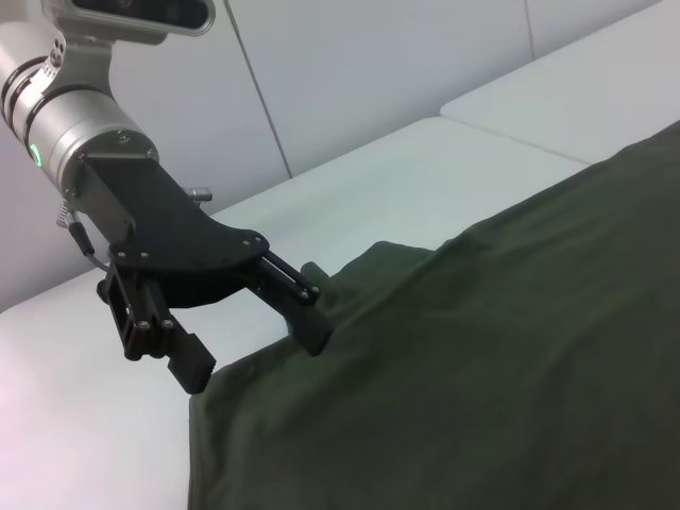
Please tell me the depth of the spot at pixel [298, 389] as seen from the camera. 45.9 cm
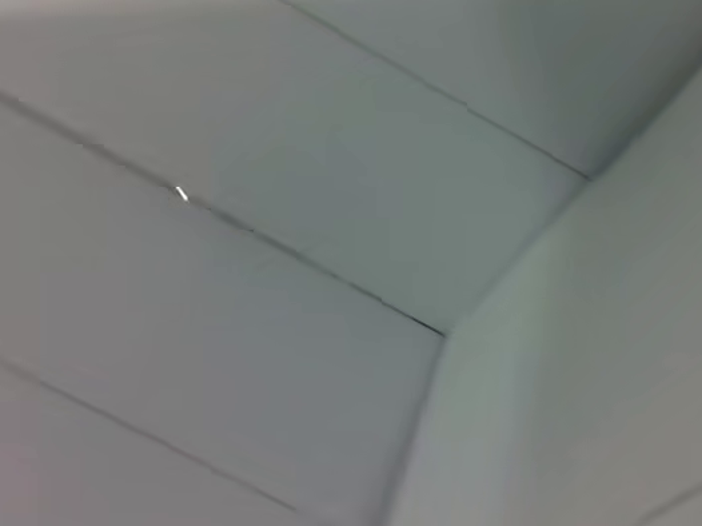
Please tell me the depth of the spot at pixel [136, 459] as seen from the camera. 103.7 cm
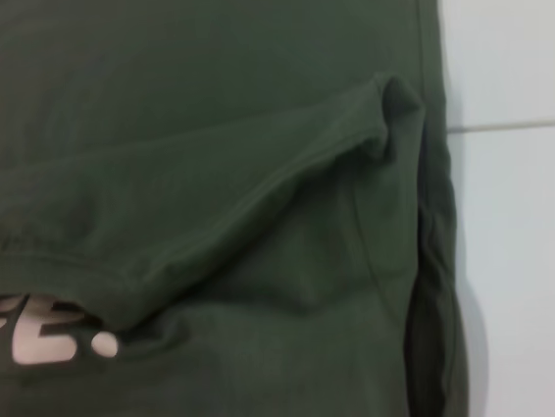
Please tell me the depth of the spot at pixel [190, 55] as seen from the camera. 41.0 cm
